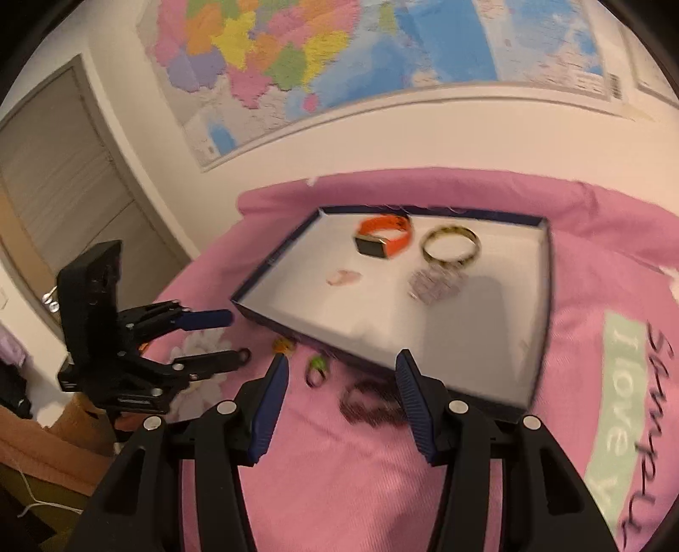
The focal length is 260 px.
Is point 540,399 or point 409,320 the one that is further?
point 409,320

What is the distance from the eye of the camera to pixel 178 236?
1.279 meters

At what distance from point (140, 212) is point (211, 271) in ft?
3.744

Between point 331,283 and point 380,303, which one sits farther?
point 331,283

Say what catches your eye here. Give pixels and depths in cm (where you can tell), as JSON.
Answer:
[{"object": "grey door", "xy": [63, 191]}, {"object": "orange watch", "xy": [382, 237]}, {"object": "white floor", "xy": [487, 339], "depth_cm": 17.0}, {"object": "clear bead bracelet", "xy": [437, 282]}, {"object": "tortoiseshell bangle", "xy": [450, 250]}, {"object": "yellow ring", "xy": [283, 346]}]

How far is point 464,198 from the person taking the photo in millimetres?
289

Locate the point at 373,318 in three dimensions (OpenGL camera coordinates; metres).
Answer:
(0.029, -0.021, -0.226)

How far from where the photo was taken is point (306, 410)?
18.7 cm

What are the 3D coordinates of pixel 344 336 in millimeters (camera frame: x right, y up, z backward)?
(4, -37, -224)

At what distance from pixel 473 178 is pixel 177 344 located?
0.453 metres

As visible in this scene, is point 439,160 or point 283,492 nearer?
point 283,492

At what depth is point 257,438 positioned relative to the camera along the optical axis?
0.069 m

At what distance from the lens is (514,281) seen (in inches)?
7.54

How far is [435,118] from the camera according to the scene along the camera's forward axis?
254mm

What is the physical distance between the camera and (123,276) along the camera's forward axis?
3.400 ft

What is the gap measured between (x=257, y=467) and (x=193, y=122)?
757 mm

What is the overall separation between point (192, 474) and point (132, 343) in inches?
5.20

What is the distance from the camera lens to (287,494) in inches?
5.56
